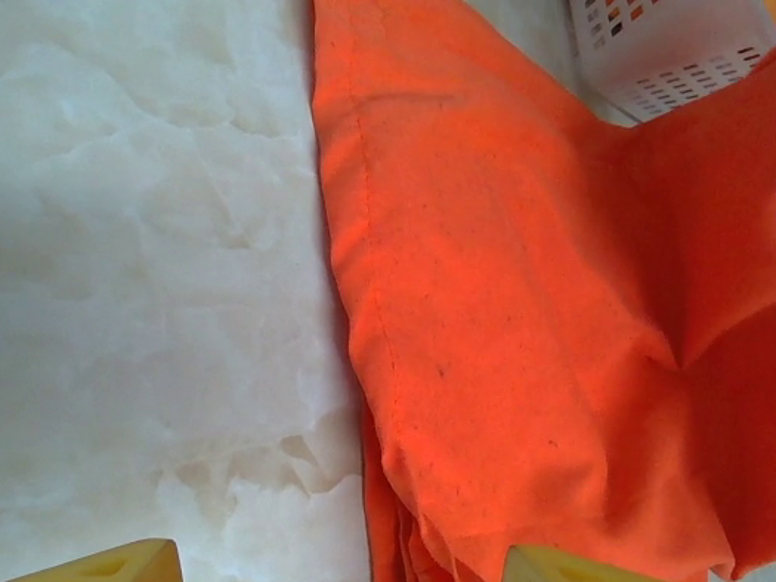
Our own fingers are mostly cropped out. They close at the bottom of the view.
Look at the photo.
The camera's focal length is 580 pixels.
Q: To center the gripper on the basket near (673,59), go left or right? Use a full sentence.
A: Relative to my fingers, the basket near (673,59) is on my right.
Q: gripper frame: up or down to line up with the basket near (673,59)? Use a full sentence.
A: For pointing at the basket near (673,59), the required vertical shift in gripper coordinates is up.
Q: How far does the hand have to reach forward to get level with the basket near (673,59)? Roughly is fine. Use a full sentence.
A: Only counting the approach direction, the basket near (673,59) is forward of the fingertip plane by 32 cm.
